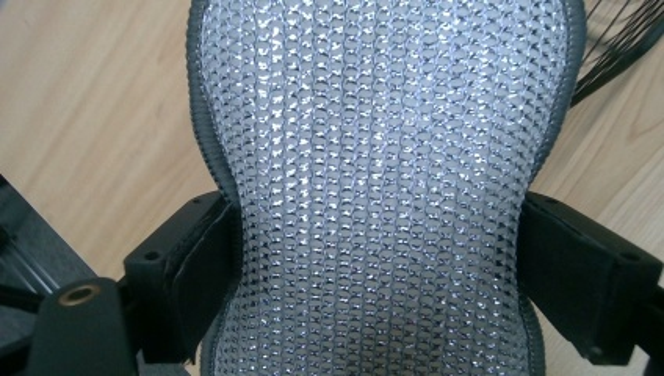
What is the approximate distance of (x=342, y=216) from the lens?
0.254 feet

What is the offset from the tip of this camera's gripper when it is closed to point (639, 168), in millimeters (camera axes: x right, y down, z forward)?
(160, -18, 72)

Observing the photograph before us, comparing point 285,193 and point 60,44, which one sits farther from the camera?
point 60,44

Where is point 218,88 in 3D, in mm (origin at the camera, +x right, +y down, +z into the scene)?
(-25, -22, 76)

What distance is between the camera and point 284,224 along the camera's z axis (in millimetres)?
79

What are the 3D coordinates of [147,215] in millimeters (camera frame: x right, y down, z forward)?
(-150, 22, 275)

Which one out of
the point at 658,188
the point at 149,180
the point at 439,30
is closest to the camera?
the point at 439,30

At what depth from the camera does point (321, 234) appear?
0.257 feet

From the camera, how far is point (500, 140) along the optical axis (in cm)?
7.4

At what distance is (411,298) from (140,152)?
0.27 metres

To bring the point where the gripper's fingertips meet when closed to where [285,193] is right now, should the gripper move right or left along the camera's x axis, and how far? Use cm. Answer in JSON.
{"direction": "left", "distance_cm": 2.0}

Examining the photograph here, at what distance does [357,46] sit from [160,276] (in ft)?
0.19

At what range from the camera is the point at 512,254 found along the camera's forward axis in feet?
0.27

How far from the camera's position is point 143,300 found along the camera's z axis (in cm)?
6.1

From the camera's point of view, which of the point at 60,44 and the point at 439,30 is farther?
the point at 60,44

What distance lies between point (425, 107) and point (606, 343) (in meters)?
0.06

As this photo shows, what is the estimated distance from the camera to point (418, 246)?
78 millimetres

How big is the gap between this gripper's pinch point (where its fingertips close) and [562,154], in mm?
152

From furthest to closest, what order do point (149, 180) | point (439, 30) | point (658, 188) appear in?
1. point (149, 180)
2. point (658, 188)
3. point (439, 30)

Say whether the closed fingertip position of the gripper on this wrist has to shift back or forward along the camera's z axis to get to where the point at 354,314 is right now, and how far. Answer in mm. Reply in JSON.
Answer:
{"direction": "back", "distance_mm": 32}

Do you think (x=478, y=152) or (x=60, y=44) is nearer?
(x=478, y=152)

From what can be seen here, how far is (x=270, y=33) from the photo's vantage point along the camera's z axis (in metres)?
0.07

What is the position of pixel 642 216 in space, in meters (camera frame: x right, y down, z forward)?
(0.170, 0.016, 0.185)

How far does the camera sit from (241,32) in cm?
7.3

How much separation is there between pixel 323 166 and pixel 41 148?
353 millimetres

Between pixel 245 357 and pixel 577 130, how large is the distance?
21.2 centimetres

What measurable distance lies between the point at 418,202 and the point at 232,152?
44 millimetres
